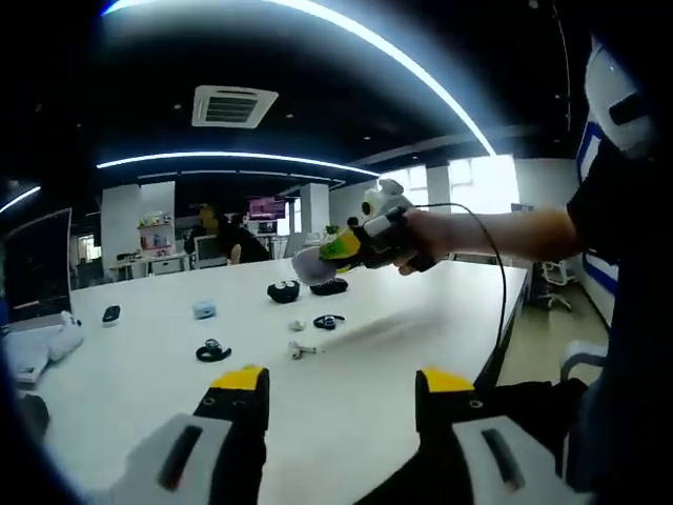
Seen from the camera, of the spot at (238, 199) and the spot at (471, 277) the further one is the spot at (238, 199).
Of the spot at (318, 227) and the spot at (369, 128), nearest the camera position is the spot at (369, 128).
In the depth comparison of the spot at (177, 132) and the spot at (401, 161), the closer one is the spot at (177, 132).
